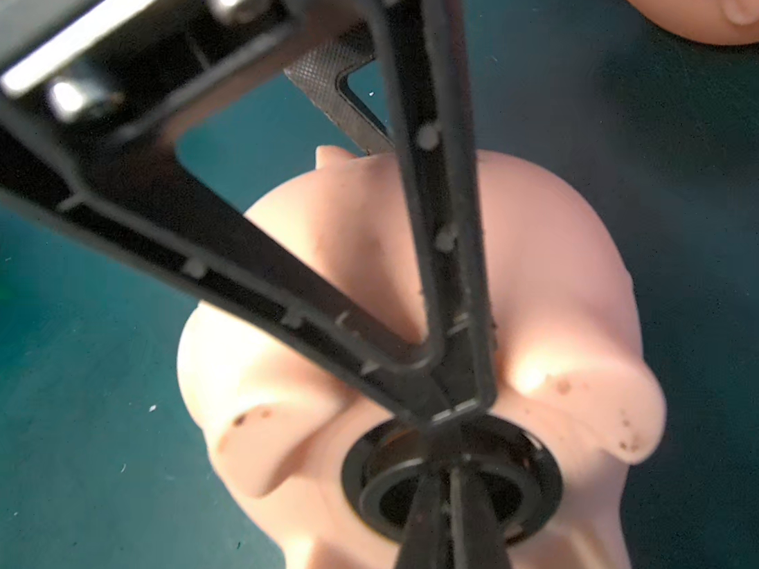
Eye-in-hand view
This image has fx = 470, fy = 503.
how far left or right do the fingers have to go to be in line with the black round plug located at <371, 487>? Left 13 millimetres.
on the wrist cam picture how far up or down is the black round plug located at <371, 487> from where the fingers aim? Up 6 millimetres.
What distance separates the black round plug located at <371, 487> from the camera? 90 millimetres.
